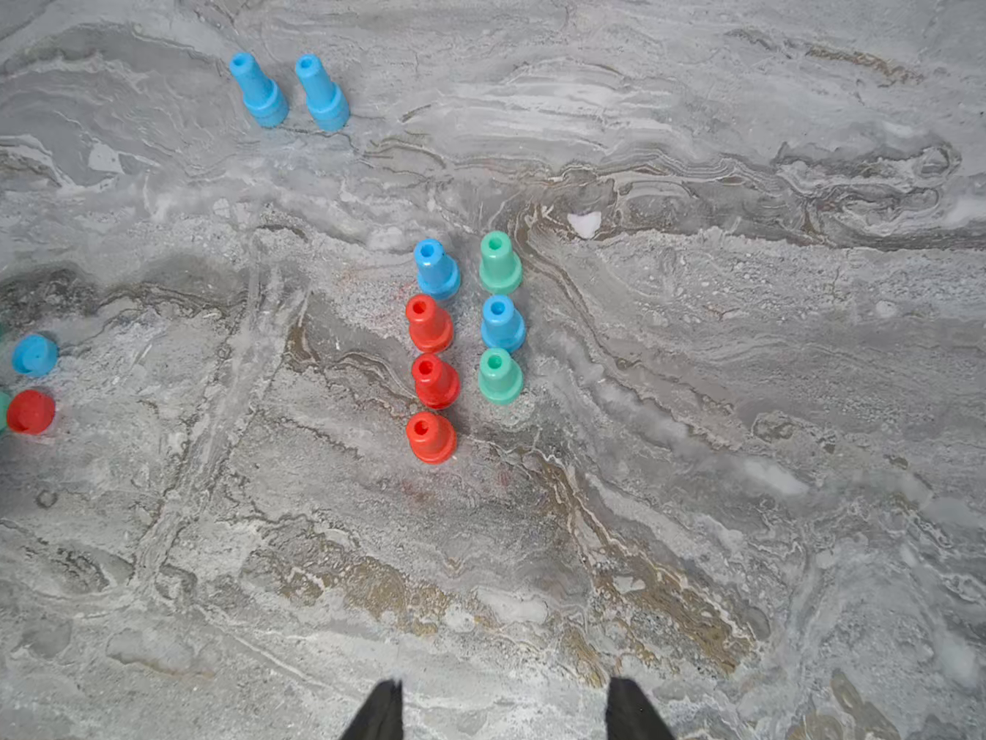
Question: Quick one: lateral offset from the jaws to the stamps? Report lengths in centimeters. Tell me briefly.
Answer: Just about 4.1 centimeters left.

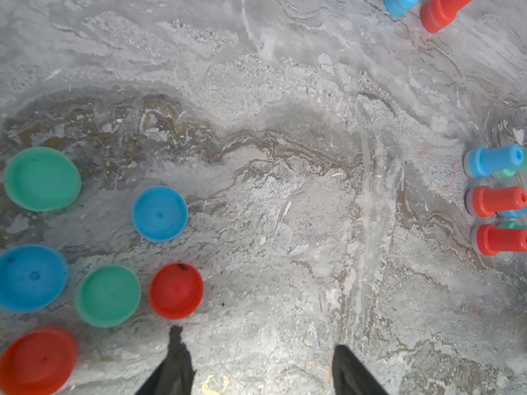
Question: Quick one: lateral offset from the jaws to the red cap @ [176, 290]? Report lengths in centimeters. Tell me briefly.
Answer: Just about 4.4 centimeters left.

